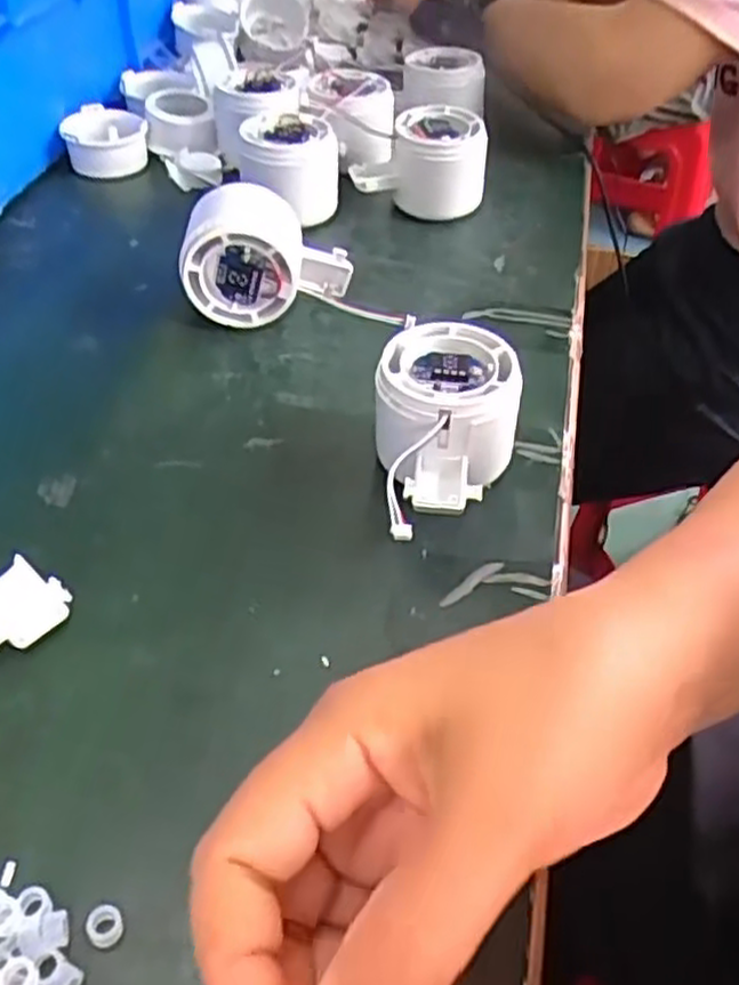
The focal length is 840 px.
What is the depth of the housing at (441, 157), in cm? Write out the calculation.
Edge pixels: (440, 105), (440, 223)
Real size ≈ 7.4 cm
Size in pixels = 223 − 105 = 118 px
Depth = focal length × real size ÷ size in pixels = 840 × 7.4 ÷ 118 = 52.7 cm
